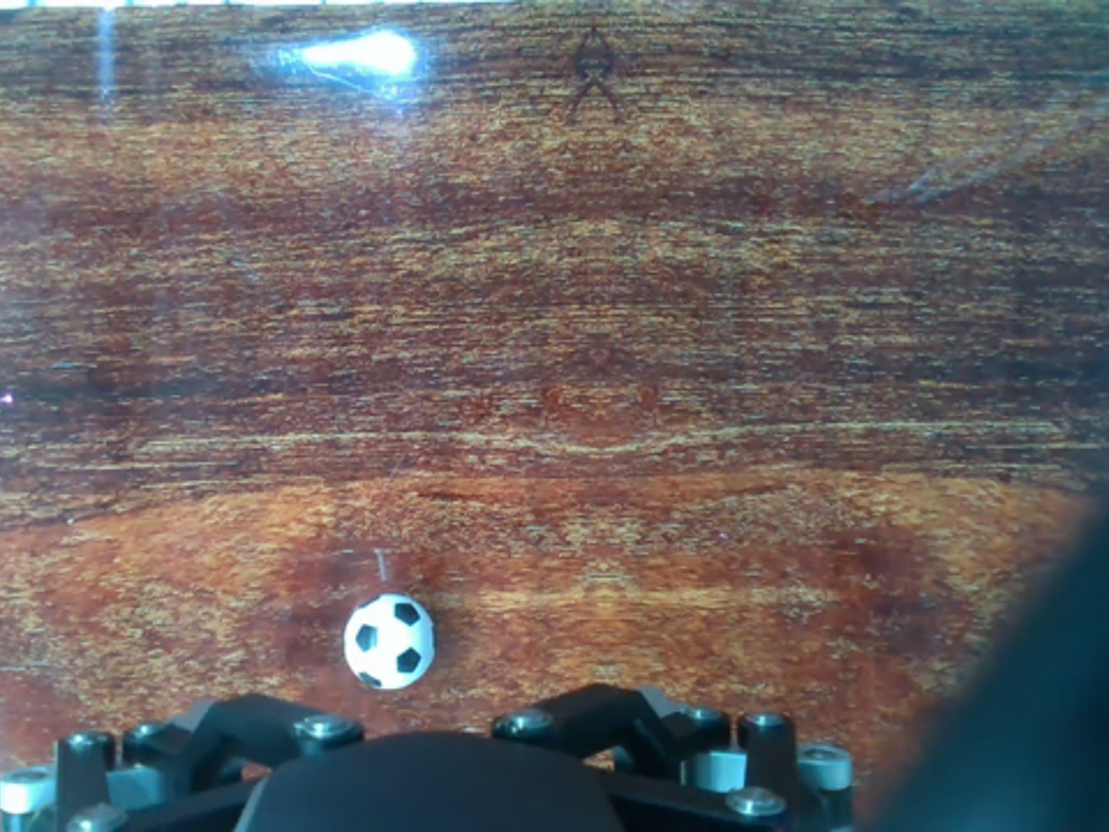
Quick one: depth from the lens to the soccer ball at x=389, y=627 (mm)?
~392 mm

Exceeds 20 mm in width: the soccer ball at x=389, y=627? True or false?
True

